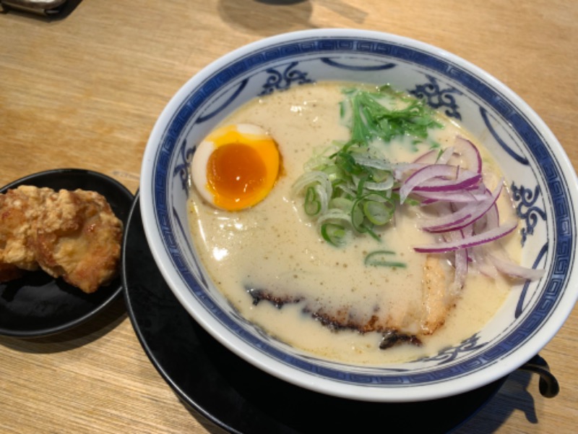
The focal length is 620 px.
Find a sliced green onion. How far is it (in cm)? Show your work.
Location: (382, 260)
Opposite edges: (365, 257), (405, 264)
Size in pixels = √((405 - 365)² + (264 - 257)²) = 41 px
Real size ≈ 1.9 cm
Depth = focal length × real size / size in pixels = 620 × 1.9 / 41 = 28.7 cm
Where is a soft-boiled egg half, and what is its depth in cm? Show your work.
Location: (235, 166)
Opposite edges: (199, 193), (272, 139)
Size in pixels = √((272 - 199)² + (193 - 139)²) = 91 px
Real size ≈ 4.4 cm
Depth = focal length × real size / size in pixels = 620 × 4.4 / 91 = 30.0 cm
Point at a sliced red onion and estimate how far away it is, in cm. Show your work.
Location: (469, 240)
Opposite edges: (416, 251), (516, 226)
Size in pixels = √((516 - 416)² + (251 - 226)²) = 103 px
Real size ≈ 4.7 cm
Depth = focal length × real size / size in pixels = 620 × 4.7 / 103 = 28.3 cm
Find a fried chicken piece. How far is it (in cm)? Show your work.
Location: (79, 239)
Opposite edges: (62, 190), (95, 290)
Size in pixels = √((95 - 62)² + (290 - 190)²) = 105 px
Real size ≈ 4.9 cm
Depth = focal length × real size / size in pixels = 620 × 4.9 / 105 = 28.9 cm
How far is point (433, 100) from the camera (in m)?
0.328
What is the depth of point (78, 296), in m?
0.297
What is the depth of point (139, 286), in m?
0.280
